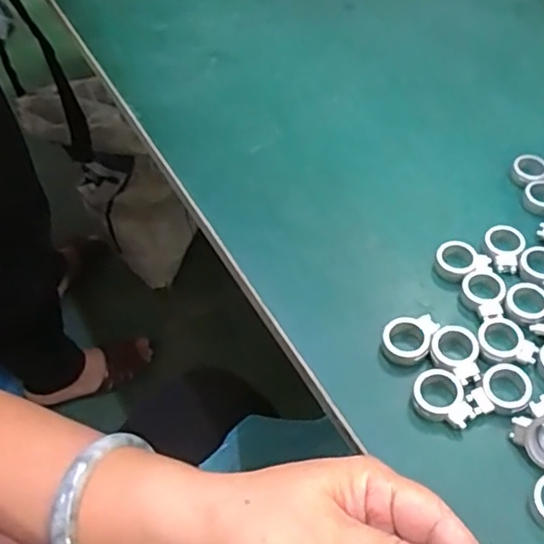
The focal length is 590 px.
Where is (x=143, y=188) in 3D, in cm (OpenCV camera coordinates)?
(-21.6, -14.7, 113.3)

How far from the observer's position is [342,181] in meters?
0.410

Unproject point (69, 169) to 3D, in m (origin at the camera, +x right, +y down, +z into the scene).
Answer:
(-0.344, -0.178, 1.149)

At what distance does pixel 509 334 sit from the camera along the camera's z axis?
1.008ft

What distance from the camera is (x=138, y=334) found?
47.12 inches

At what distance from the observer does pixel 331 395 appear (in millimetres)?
307

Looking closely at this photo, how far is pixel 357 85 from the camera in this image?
18.66 inches

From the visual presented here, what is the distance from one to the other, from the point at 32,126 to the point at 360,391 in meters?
0.957

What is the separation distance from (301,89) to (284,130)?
51 millimetres

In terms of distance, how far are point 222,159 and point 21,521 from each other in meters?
0.250

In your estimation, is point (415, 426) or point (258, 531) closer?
point (258, 531)

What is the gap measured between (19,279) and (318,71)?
696 millimetres

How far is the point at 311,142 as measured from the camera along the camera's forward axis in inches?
17.20

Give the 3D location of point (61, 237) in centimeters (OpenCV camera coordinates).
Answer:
(-40.6, -6.5, 130.2)

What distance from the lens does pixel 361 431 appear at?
11.59 inches

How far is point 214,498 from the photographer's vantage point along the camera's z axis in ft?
0.771

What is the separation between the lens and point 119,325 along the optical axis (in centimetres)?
121.0

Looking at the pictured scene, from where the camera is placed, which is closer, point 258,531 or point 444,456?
point 258,531

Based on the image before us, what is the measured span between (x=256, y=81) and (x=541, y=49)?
0.845 ft

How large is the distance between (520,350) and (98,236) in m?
1.156
